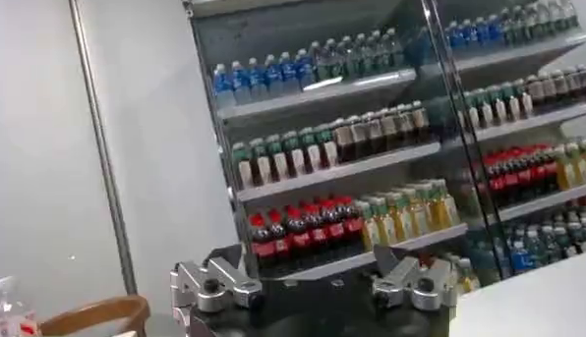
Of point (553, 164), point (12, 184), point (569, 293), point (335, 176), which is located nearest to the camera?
point (569, 293)

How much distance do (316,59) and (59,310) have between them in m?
1.783

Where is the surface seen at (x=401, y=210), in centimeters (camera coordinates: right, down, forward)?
(44.8, 17.4, 134.1)

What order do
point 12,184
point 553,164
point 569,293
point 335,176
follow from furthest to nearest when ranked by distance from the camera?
point 12,184
point 553,164
point 335,176
point 569,293

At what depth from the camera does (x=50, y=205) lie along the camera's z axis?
1675 mm

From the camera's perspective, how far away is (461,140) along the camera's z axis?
1300mm

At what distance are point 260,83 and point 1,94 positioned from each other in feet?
4.771

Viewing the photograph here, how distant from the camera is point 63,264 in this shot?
1653 millimetres

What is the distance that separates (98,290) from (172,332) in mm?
442

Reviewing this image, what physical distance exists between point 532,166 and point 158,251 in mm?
1873

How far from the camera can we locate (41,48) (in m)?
1.760

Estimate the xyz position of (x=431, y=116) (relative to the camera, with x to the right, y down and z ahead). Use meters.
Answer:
(0.608, -0.229, 1.434)

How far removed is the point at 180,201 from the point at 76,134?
0.672 m

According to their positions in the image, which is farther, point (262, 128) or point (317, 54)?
point (262, 128)

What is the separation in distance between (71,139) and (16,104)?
0.339m

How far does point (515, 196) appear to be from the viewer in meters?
1.453

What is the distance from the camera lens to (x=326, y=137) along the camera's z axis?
4.474 ft

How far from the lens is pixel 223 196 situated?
5.817ft

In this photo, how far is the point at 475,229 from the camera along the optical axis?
133.4cm

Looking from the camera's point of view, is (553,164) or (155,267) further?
(155,267)

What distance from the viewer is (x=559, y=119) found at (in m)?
1.498

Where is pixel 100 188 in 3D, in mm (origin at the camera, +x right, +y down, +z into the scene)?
(-1028, 105, 1713)

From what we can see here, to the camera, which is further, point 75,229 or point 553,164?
point 75,229
